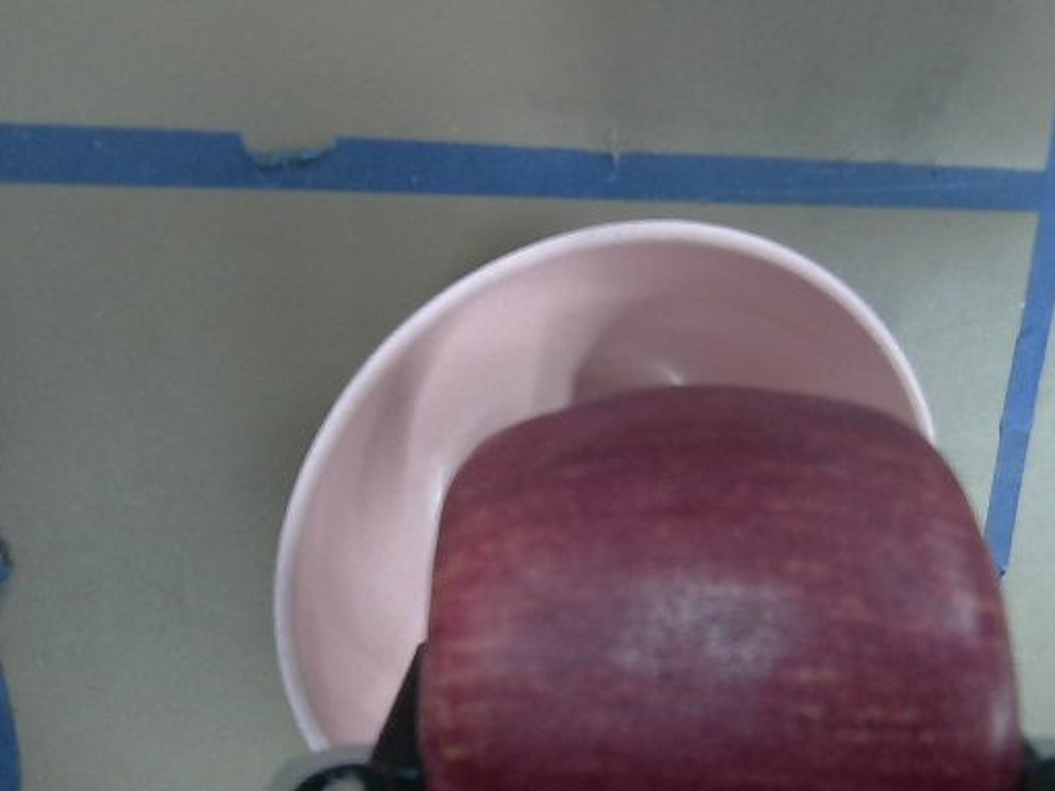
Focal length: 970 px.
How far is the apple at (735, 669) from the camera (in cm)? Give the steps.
True size ≈ 6.7 cm
Opposite edges: (425, 669), (1010, 669)
Apparent size = 1010 - 425 = 585 px
Distance = focal length · true size / apparent size = 970 · 6.7 / 585 = 11.1 cm
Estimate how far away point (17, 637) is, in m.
0.186
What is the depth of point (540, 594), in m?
0.108
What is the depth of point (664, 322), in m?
0.207
